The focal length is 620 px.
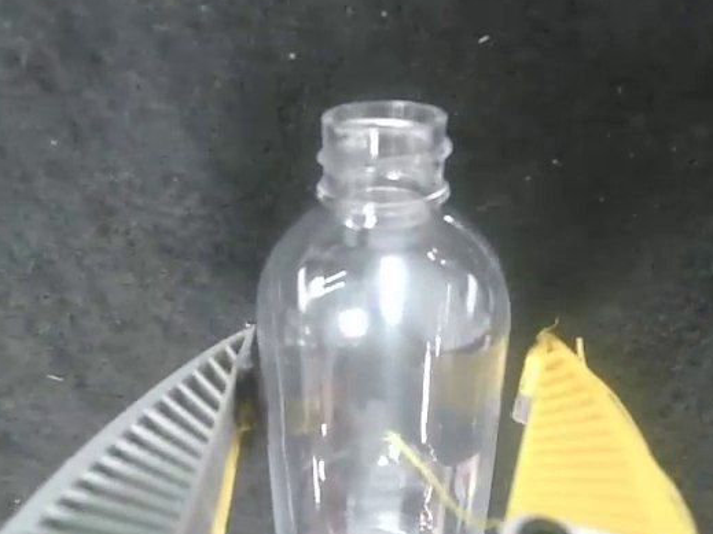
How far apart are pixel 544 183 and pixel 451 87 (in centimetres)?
2.6

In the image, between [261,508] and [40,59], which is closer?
[40,59]

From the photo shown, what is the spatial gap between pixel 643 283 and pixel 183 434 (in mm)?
93

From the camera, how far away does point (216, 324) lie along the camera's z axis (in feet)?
0.435

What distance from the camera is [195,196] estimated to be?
121 millimetres

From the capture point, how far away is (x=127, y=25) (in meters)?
0.108

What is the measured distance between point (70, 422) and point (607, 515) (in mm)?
116

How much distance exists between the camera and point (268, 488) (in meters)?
0.153

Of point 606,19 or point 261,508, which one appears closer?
point 606,19

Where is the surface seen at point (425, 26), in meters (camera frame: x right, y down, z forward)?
(0.012, -0.042, 0.109)

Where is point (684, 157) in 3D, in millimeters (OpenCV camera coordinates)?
(60, -20, 118)

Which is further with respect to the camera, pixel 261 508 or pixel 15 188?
pixel 261 508

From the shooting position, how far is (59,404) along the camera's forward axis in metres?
0.142

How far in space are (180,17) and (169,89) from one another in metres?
0.013

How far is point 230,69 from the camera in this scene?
111mm

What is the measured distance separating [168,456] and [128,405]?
0.177 ft

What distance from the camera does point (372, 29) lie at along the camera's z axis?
0.356 feet

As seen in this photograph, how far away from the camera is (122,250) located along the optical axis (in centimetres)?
12.6

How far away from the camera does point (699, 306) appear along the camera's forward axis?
13.0 centimetres

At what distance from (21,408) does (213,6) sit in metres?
0.101

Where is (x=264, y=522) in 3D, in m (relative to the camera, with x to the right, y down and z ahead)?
(-0.023, 0.064, 0.157)
